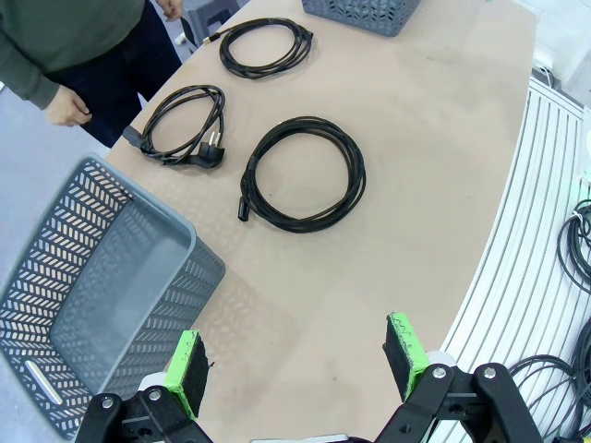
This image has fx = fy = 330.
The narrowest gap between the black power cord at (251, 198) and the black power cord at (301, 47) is 10.7 centimetres.
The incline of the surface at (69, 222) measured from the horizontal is 87 degrees.
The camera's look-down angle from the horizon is 70 degrees.
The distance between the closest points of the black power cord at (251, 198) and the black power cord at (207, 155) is 3.7 centimetres.
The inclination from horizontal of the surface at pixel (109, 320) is 0 degrees.
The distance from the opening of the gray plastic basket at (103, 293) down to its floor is 12.2 centimetres.
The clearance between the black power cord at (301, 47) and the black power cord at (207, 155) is 3.7 centimetres.
